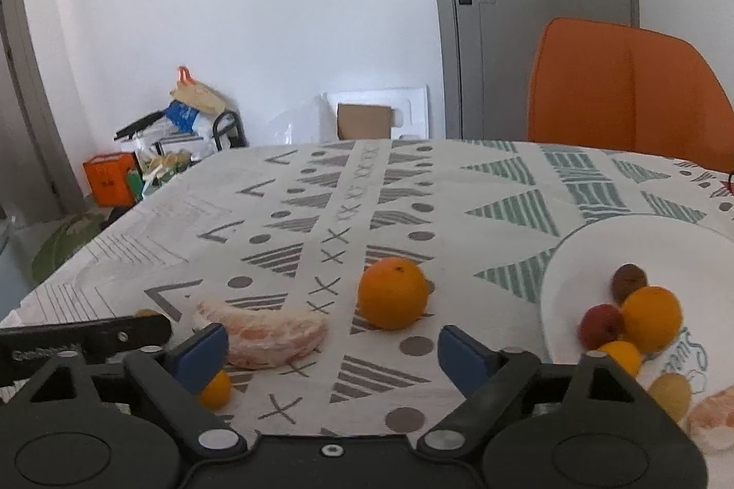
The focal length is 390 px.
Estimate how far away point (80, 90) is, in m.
2.043
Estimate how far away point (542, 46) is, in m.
0.538
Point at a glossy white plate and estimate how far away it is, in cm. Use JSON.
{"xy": [574, 267], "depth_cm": 19.1}
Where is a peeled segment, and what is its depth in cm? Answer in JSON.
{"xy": [270, 335], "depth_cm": 20.6}
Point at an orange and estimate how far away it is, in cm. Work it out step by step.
Pixel: (392, 293)
Edge pixels: (385, 330), (401, 257)
Apparent size = √((401 - 385)² + (330 - 257)²) = 75 px
Real size ≈ 4.3 cm
Distance = focal length · real size / apparent size = 390 · 4.3 / 75 = 22.4 cm
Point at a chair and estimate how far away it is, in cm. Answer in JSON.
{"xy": [631, 92], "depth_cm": 52.3}
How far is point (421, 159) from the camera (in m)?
0.408
